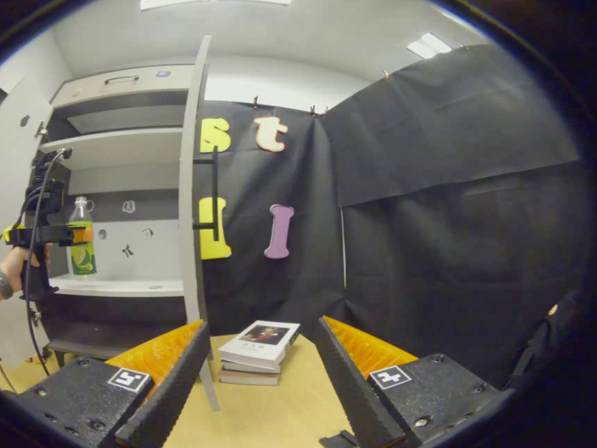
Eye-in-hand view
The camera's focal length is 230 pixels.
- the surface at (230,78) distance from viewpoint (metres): 1.194
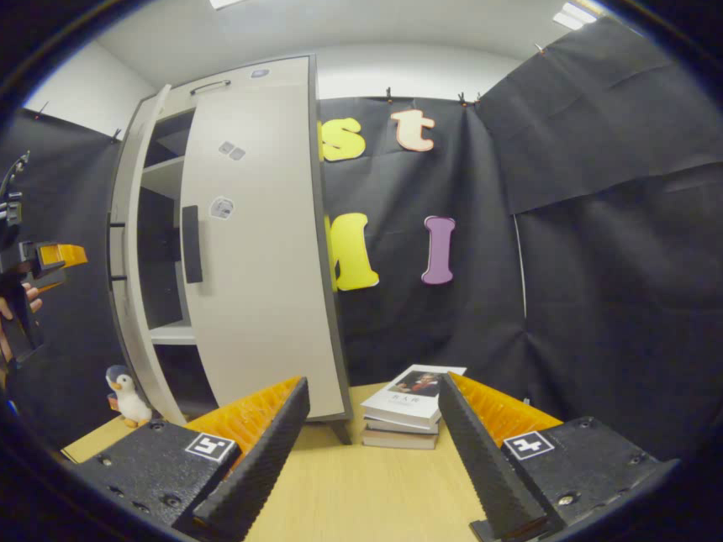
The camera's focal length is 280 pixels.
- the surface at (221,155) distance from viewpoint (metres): 0.416
